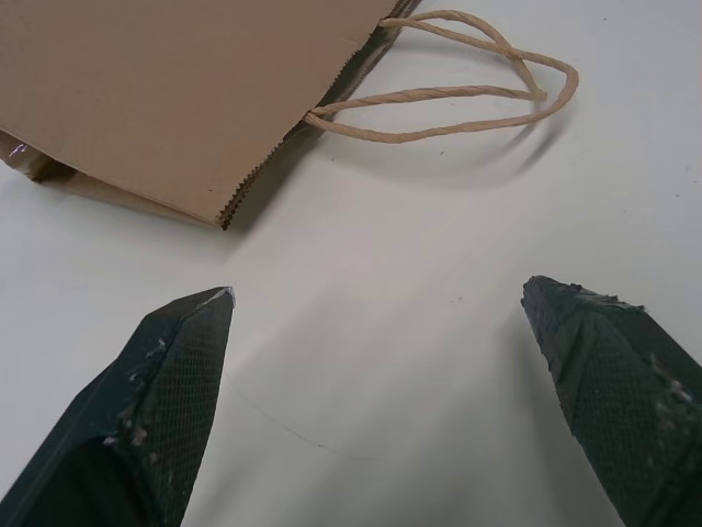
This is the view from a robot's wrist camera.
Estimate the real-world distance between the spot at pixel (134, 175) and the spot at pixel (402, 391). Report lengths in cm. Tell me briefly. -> About 12.2 cm, straight-line.
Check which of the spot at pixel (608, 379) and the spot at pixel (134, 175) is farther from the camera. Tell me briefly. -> The spot at pixel (134, 175) is the farther one.
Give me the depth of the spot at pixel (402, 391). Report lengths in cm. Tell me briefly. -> I'd estimate 11.9 cm.
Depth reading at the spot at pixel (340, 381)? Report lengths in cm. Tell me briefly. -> Approximately 12.5 cm.
